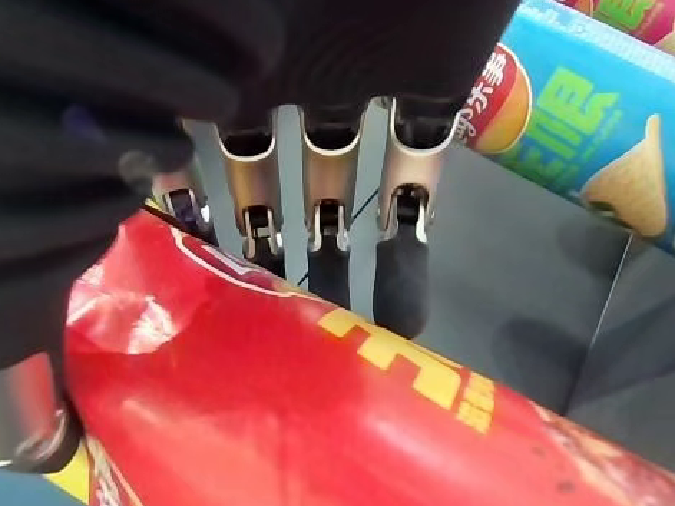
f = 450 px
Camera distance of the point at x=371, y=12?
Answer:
6.6 centimeters
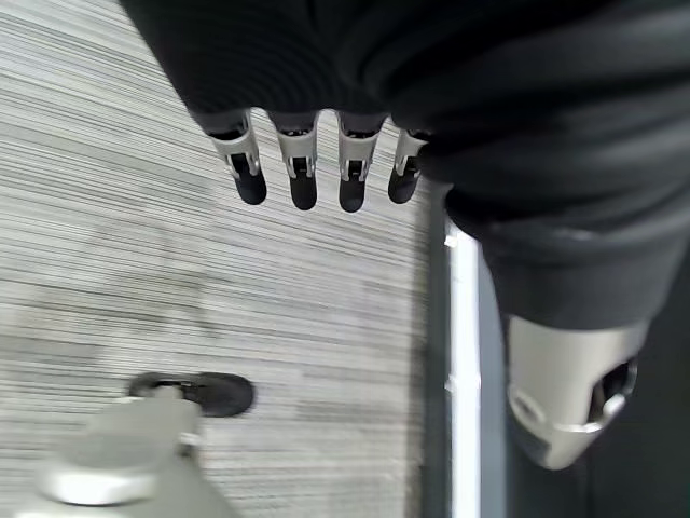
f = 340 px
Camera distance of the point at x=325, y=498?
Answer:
61.8 centimeters
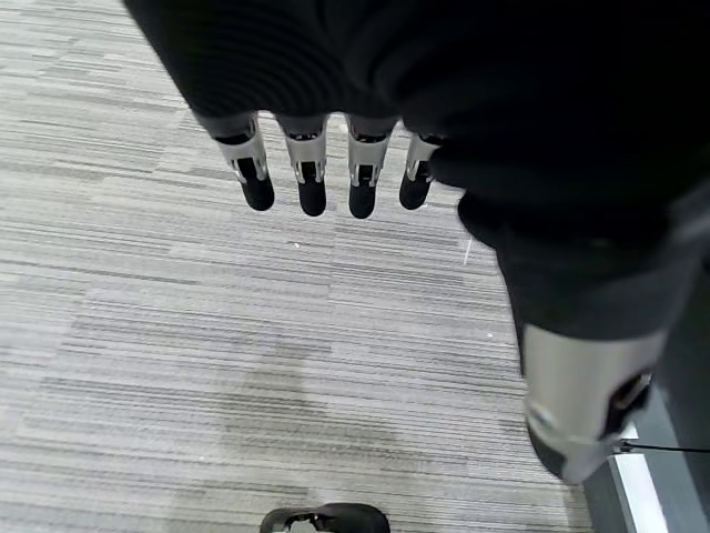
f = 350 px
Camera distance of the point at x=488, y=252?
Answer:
87.1 centimeters
